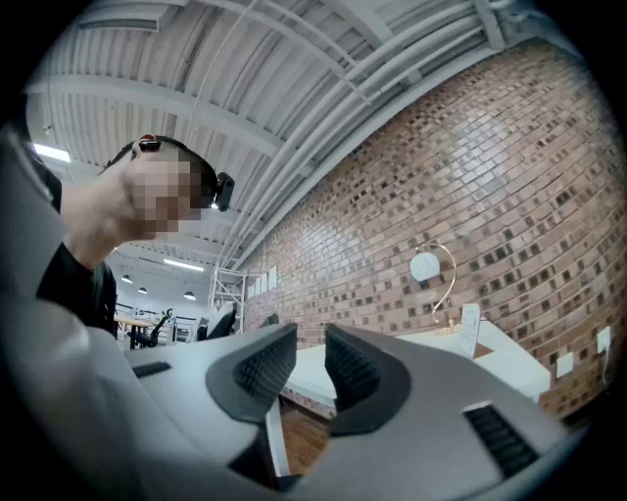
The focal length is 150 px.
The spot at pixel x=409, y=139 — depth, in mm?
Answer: 844
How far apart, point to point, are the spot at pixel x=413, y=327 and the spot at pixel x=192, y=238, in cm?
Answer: 463.6
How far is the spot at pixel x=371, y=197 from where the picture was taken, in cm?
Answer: 103.3
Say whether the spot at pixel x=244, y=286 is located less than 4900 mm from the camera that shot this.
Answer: yes
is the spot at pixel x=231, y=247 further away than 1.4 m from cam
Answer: yes
